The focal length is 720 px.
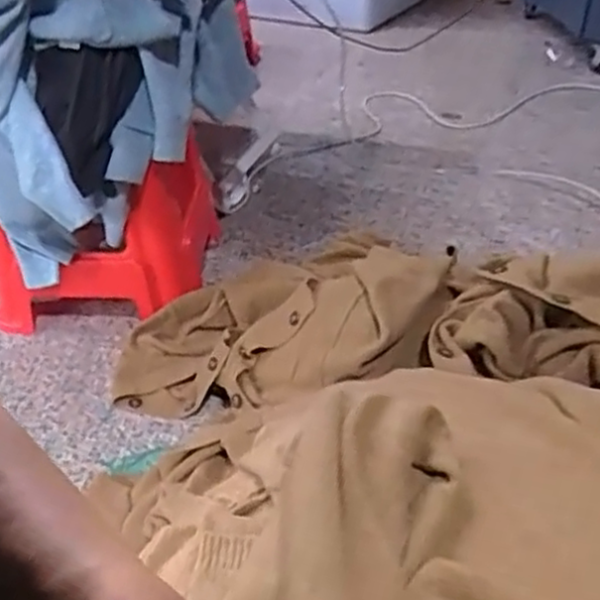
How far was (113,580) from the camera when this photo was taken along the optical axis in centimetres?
28.0

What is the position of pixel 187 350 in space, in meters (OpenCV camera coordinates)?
(-0.195, 0.087, 1.219)

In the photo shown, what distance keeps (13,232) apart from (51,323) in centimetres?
22.7

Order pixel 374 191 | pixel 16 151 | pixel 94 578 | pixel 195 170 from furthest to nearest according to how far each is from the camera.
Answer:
pixel 374 191
pixel 195 170
pixel 16 151
pixel 94 578

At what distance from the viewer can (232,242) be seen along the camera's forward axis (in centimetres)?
154.3

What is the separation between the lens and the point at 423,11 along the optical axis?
7.600 feet

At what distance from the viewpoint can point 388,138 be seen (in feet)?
6.232

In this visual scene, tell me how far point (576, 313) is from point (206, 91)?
2.242 feet

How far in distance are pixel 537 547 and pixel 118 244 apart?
2.978ft

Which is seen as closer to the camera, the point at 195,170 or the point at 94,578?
the point at 94,578

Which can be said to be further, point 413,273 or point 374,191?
point 374,191

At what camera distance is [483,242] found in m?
1.494

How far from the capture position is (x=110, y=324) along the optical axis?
131.8cm

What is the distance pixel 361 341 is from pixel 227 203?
0.750 meters

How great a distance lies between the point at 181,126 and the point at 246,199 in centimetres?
54.9

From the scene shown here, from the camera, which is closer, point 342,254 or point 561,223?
point 342,254

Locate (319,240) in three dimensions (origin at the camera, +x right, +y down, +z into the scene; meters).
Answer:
(0.033, -0.122, 1.519)

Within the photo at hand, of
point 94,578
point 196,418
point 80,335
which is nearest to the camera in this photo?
point 94,578

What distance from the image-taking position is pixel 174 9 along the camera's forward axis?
3.476 ft

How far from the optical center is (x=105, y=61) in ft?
3.291

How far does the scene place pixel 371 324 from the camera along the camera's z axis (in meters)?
0.984

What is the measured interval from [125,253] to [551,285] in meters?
0.663

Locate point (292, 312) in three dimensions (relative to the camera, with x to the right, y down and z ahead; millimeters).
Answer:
(-16, 19, 1067)
